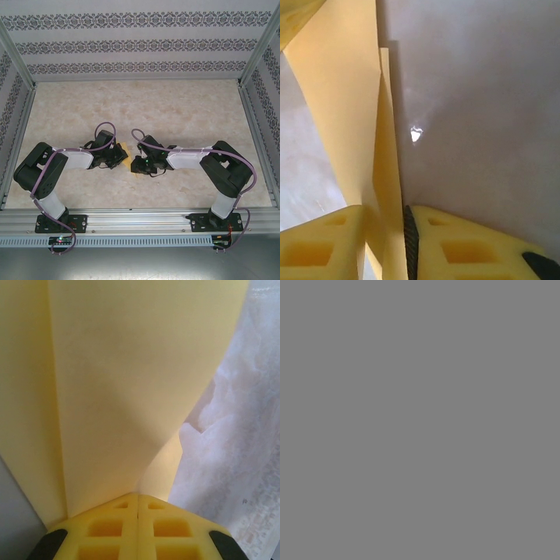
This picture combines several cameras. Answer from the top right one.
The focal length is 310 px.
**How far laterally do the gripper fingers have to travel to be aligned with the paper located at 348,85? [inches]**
For the paper located at 348,85: 0.5 in to the left.

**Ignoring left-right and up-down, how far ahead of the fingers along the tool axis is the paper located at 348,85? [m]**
0.017 m along the approach axis.

